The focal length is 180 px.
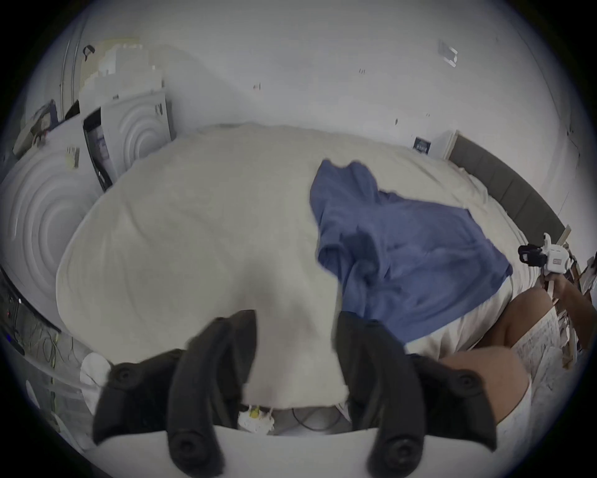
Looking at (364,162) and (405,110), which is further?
(405,110)

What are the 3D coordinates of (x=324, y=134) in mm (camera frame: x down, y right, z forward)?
(-551, 136, 819)

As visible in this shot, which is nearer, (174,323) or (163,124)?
(174,323)

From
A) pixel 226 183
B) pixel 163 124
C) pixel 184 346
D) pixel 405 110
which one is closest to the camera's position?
pixel 184 346

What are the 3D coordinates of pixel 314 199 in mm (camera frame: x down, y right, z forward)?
(-83, 33, 363)

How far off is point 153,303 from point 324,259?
0.27m

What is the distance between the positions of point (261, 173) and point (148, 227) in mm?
302

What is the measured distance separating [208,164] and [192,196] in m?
0.17

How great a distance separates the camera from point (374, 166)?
57.4 centimetres

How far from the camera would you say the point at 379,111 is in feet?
3.04

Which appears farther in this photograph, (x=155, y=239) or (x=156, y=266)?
(x=155, y=239)

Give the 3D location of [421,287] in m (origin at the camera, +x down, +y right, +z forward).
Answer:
(0.082, 0.210, 0.249)

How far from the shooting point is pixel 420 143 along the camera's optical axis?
1.07 meters

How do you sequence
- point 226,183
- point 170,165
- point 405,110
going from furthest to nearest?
point 405,110 > point 170,165 > point 226,183

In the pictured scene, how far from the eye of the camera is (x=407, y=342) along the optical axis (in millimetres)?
196

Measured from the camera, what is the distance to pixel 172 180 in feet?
1.29

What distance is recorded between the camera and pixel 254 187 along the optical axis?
388 mm

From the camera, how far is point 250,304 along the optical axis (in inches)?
8.40

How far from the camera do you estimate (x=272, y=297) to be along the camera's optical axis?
0.732 ft

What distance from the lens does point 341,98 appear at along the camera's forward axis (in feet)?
2.88

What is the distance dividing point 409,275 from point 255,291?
0.830ft

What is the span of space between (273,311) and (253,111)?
1185 mm

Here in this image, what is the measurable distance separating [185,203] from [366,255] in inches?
14.77
